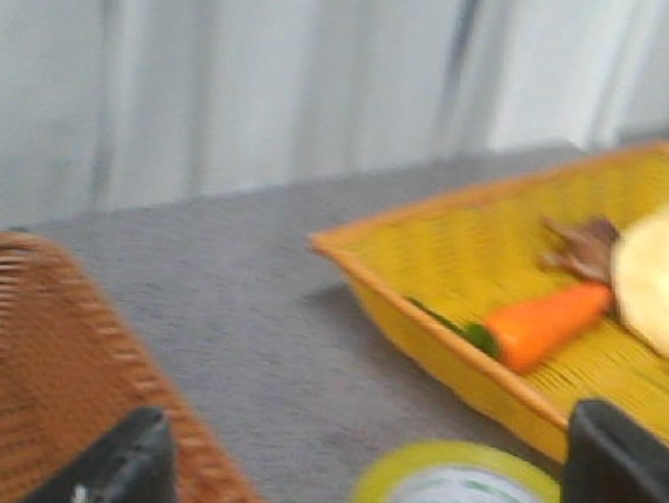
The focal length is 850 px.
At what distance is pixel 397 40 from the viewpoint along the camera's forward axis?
745 millimetres

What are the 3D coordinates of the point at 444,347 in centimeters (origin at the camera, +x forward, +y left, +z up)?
(46.7, -6.1, -5.3)

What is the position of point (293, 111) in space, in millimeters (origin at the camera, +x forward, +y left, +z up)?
(710, 34, 116)

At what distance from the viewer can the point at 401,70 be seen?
2.508 ft

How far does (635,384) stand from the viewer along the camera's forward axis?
0.541 meters

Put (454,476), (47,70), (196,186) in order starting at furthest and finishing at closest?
(196,186)
(47,70)
(454,476)

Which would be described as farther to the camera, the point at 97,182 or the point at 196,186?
the point at 196,186

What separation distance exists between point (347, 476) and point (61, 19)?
0.333m

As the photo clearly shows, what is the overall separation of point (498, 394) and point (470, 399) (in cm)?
3.8

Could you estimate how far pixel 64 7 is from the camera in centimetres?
54.7

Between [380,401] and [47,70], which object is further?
[47,70]

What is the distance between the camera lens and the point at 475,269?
0.617 meters

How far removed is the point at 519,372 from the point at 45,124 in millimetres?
347

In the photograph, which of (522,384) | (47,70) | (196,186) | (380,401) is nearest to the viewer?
(522,384)

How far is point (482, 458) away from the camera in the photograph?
401 mm

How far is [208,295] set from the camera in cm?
57.3

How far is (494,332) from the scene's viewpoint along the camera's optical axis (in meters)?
0.505

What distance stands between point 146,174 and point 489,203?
0.853 feet

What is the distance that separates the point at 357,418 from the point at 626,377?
0.185m

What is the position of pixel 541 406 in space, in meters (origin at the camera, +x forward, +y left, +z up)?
(0.419, -0.103, -0.077)

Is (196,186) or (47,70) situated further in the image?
(196,186)

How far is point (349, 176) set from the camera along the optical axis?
2.549ft

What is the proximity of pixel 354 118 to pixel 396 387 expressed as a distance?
1.038 feet
